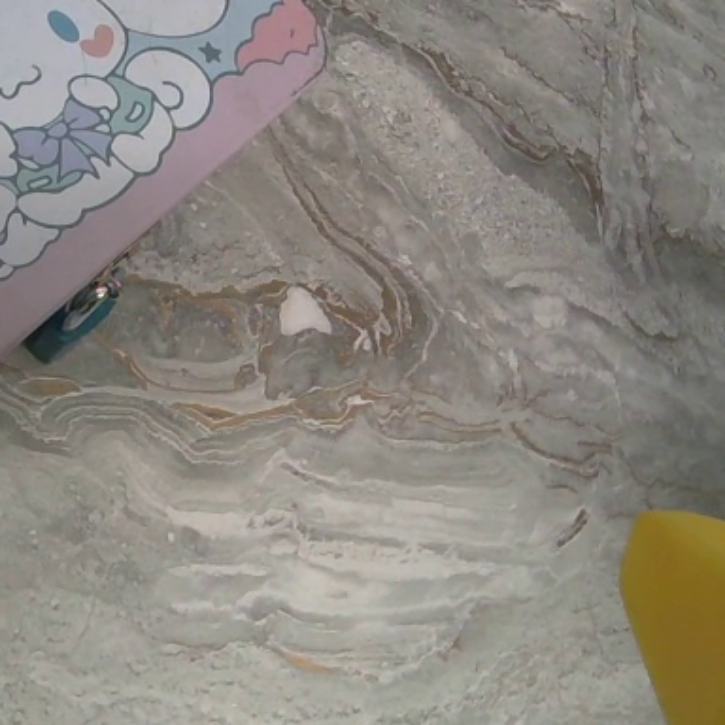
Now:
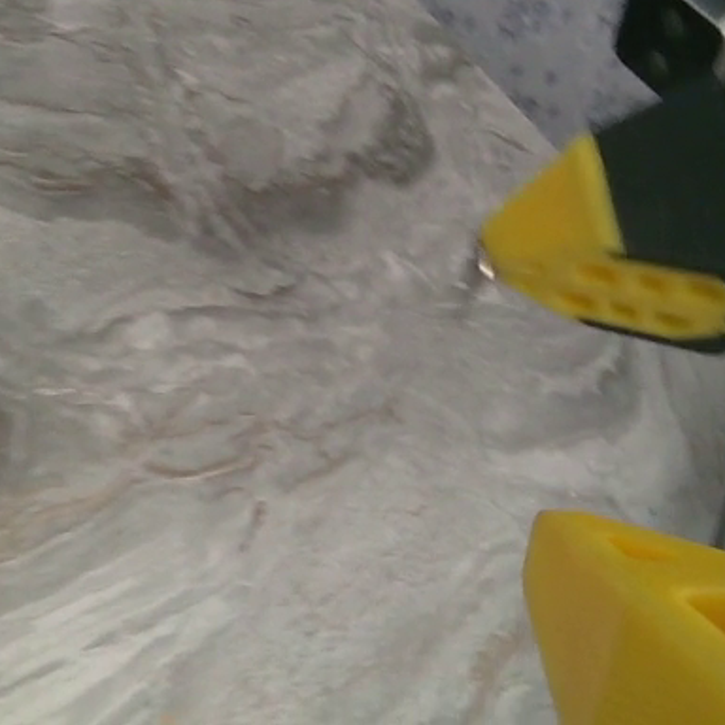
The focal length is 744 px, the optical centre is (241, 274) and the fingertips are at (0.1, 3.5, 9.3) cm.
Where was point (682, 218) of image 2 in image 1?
out of view
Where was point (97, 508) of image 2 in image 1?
[464, 437]
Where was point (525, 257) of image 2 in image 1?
out of view
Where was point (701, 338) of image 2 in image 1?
out of view
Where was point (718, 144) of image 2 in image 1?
out of view
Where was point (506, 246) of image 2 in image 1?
out of view
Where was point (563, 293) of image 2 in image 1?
out of view
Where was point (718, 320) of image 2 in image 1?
out of view
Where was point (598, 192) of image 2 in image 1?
out of view
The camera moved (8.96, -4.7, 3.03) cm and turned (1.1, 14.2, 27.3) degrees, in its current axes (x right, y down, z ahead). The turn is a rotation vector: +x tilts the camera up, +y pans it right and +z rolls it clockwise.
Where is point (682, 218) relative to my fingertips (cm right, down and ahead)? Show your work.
Match in image 1: out of view, so can't triangulate
Depth: about 17.6 cm
Right of the camera: about 10.6 cm
Down from the camera: about -1.4 cm
From the fingertips = (right, down, depth) - fingertips = (10.6, -1.4, 17.6) - (0.1, 3.5, 9.3) = (10.5, -4.9, 8.3) cm
Would the fingertips close on that exact spot? no
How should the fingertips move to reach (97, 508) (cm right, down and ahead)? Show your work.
Match in image 1: (464, 437)
Lens distortion: small
Without the rotation = (464, 437) rotated by (-1.1, -14.2, -27.3) degrees = (330, 370)
Parallax in x = 330 - 97 = 233 px
Pixels from centre = 330 - 241 = 89 px
Depth = (focal length * move right - pixels from centre * move ahead) / parallax = (744 * 8.96 - 89 * 3.03) / 233 = (6666.24 - 269.67) / 233 = 6396.57 / 233 = 27.5 cm
Right of the camera = (x - centre x) * depth / focal length = (97 - 241) * 27.5 / 744 = -5.3 cm
Down from the camera = (y - centre y) * depth / focal length = (508 - 274) * 27.5 / 744 = 8.6 cm
From the fingertips = (right, down, depth) - fingertips = (-5.3, 8.6, 27.5) - (0.1, 3.5, 9.3) = (-5.4, 5.1, 18.2) cm
Would the fingertips close on that exact spot? no
